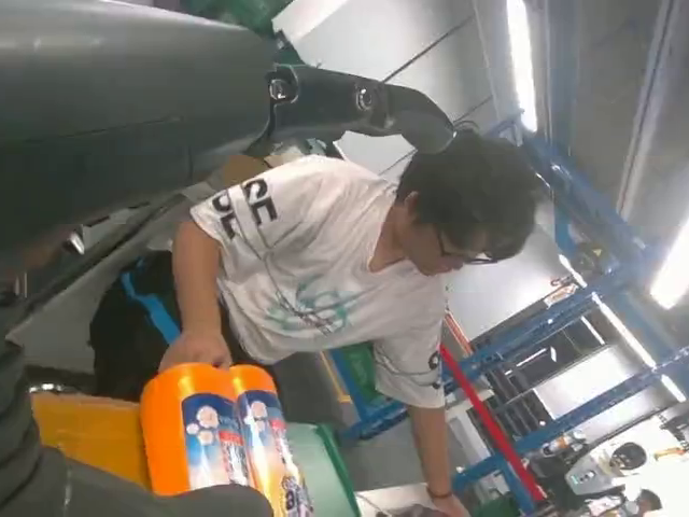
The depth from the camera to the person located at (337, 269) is 0.81 meters.
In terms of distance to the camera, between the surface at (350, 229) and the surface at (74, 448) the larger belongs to the surface at (350, 229).
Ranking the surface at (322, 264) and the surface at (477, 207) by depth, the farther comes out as the surface at (322, 264).
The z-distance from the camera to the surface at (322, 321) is 0.84 meters.
